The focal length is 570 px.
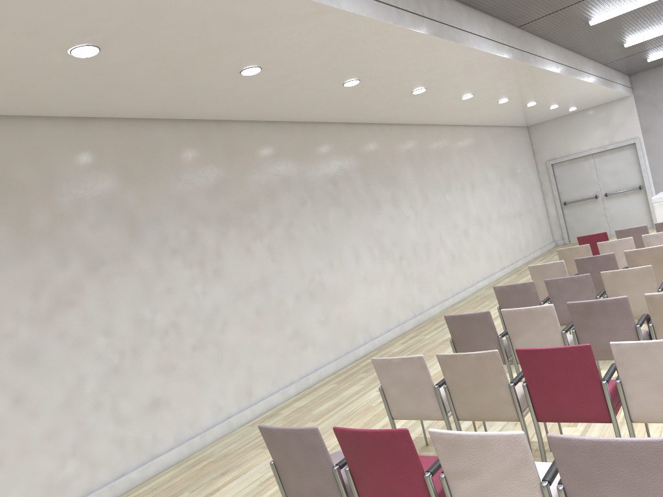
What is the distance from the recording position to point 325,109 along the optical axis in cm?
774

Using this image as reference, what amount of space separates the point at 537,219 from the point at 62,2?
14.3 meters

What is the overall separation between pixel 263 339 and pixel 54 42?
4.14 metres

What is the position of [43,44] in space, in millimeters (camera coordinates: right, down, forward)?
(-1890, -1342, 3761)

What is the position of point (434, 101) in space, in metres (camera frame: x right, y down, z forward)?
(1.62, -2.33, 9.04)

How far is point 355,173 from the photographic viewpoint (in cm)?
913

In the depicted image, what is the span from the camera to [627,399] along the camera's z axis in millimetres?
3308

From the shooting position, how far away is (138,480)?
5329 millimetres

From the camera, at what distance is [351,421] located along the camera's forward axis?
5668mm

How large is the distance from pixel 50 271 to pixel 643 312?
17.9ft

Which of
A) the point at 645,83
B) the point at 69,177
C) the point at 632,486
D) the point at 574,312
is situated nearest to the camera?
the point at 632,486

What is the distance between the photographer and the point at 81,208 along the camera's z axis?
17.8 feet

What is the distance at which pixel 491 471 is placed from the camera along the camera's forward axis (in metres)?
2.47

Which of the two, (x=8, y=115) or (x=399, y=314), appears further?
(x=399, y=314)

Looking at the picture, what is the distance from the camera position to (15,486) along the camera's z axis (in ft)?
15.0

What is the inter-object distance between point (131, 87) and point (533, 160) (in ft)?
44.6

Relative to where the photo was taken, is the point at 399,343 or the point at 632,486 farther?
the point at 399,343

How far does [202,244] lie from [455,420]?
11.8 feet

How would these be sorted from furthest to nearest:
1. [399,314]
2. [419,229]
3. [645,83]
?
[645,83] > [419,229] > [399,314]

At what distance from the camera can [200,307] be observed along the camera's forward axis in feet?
20.7

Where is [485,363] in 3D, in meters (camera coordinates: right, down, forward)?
(0.99, 0.74, 3.71)

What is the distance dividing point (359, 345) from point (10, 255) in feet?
16.2
